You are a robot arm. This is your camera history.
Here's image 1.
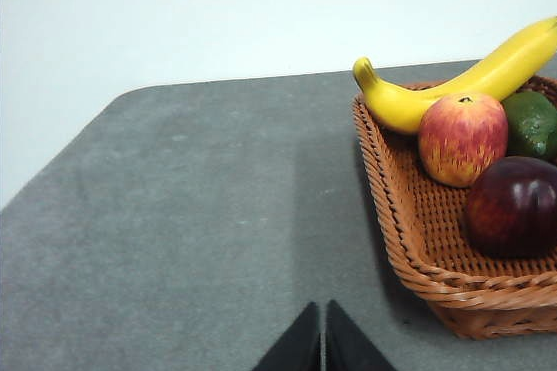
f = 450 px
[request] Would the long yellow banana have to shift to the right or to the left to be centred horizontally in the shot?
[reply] Left
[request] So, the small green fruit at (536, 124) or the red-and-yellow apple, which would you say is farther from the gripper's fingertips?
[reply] The small green fruit
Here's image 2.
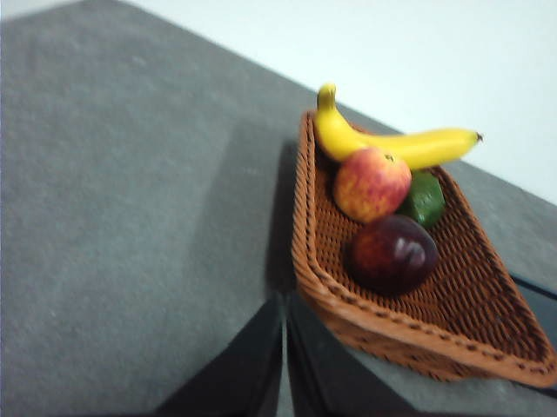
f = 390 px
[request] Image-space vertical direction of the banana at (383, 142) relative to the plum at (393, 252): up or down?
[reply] Up
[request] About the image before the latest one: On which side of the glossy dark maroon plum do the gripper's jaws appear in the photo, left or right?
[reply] Left
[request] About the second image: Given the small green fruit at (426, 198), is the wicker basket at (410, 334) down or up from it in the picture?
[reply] Down
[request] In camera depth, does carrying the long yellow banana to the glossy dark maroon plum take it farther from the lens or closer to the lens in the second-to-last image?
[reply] Closer
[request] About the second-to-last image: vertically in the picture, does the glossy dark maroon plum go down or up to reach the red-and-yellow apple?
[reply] Up
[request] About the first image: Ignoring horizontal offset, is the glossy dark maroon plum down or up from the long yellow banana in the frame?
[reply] Down
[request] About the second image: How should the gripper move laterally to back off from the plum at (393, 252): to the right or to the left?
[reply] Left
